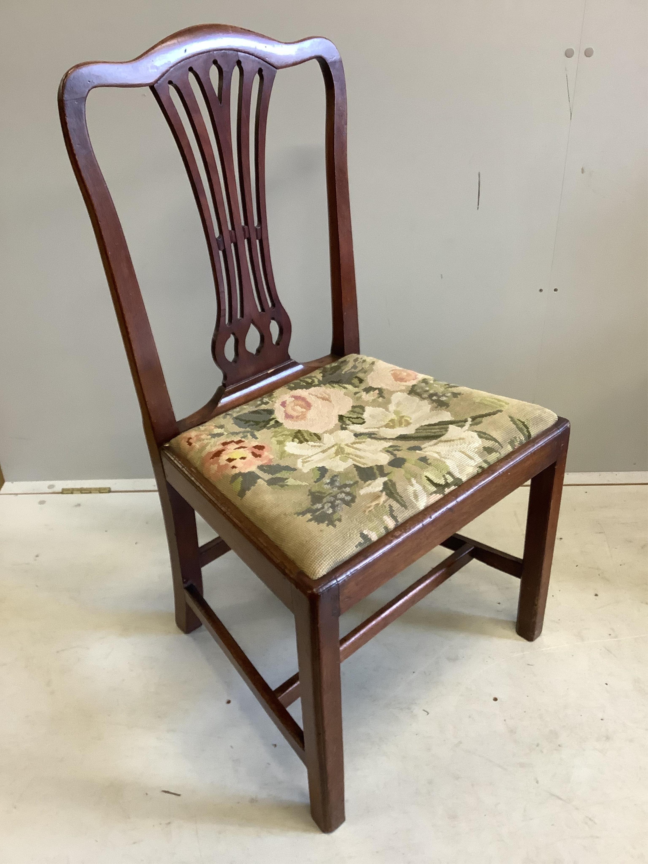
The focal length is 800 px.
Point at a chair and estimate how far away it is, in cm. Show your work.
Location: (301, 424)
Edges: (168, 43), (343, 817)
Apparent size = sqrt((343 - 168)^2 + (817 - 43)^2) = 794 px
True size: about 109.6 cm
Distance = focal length * true size / apparent size = 800 * 109.6 / 794 = 110.4 cm
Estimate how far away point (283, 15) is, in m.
1.302
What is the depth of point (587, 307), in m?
1.556
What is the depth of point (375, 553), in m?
0.943
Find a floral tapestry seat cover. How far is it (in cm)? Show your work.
Location: (352, 453)
Edges: (209, 479), (554, 414)
Apparent size = sqrt((554 - 209)^2 + (479 - 414)^2) = 351 px
True size: about 47.6 cm
Distance = focal length * true size / apparent size = 800 * 47.6 / 351 = 108.5 cm
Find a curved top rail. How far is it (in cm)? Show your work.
Location: (186, 50)
Edges: (64, 76), (328, 40)
Apparent size = sqrt((328 - 64)^2 + (76 - 40)^2) = 266 px
True size: about 34.8 cm
Distance = focal length * true size / apparent size = 800 * 34.8 / 266 = 104.7 cm
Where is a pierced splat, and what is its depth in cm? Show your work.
Location: (231, 199)
Edges: (208, 54), (255, 375)
Apparent size = sqrt((255 - 208)^2 + (375 - 54)^2) = 324 px
True size: about 47.8 cm
Distance = focal length * true size / apparent size = 800 * 47.8 / 324 = 118.0 cm
